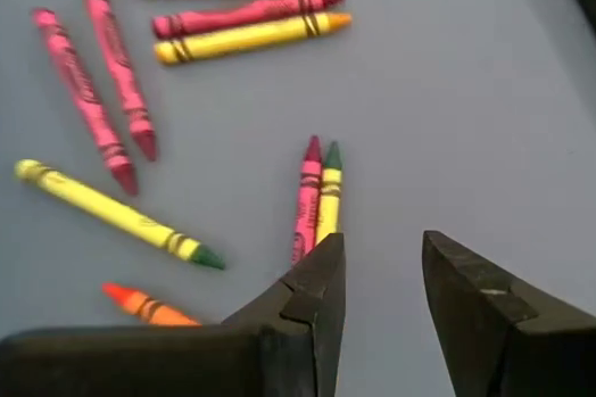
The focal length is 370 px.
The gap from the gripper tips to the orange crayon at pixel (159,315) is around 9.4 centimeters.
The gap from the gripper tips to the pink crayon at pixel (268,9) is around 13.1 centimeters.
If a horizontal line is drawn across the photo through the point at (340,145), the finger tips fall below it.
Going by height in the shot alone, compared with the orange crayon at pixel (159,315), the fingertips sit higher.
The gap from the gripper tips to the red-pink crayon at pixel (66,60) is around 15.6 centimeters.
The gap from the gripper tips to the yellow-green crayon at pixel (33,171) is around 14.2 centimeters.
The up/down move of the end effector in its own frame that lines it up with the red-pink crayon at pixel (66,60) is 5.3 centimeters up.
